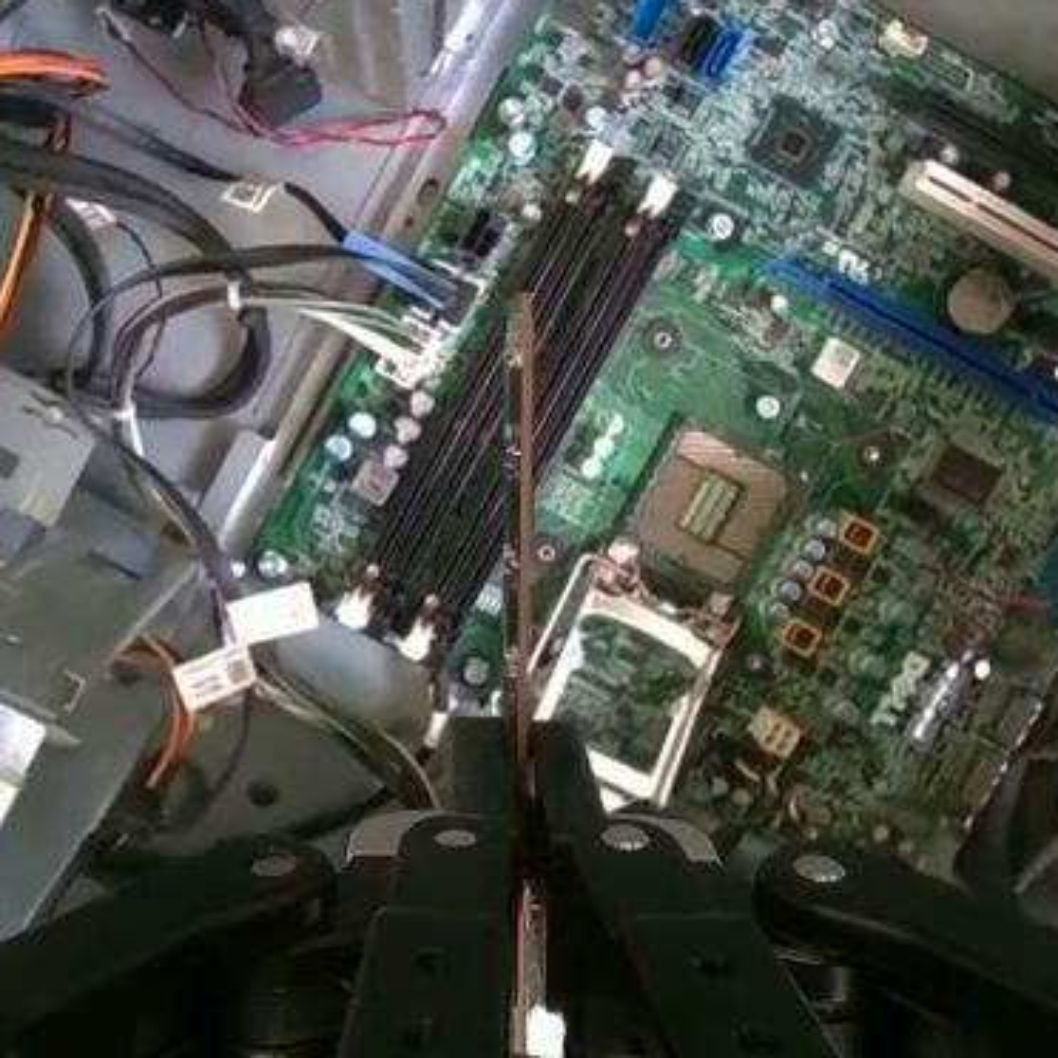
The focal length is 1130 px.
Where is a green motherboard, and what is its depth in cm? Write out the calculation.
Location: (846, 419)
Edge pixels: (446, 203), (1053, 550)
Size in the image = sqrt((1053 - 446)**2 + (550 - 203)**2) = 699 px
True size ~ 22.2 cm
Distance = focal length * true size / size in the image = 1130 * 22.2 / 699 = 35.9 cm
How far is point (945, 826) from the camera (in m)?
0.343
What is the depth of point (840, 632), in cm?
35.5
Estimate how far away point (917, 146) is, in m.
0.342
